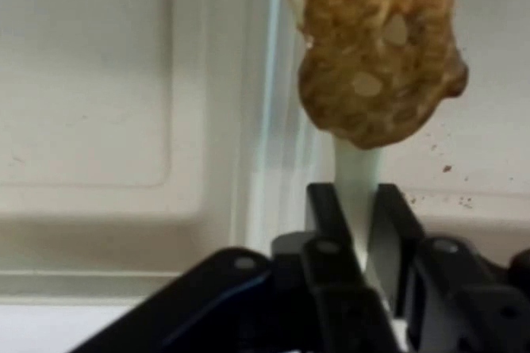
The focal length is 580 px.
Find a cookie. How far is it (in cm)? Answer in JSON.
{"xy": [379, 23], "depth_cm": 13.6}
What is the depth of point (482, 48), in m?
0.22
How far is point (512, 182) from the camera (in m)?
0.24
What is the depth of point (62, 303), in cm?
21.5
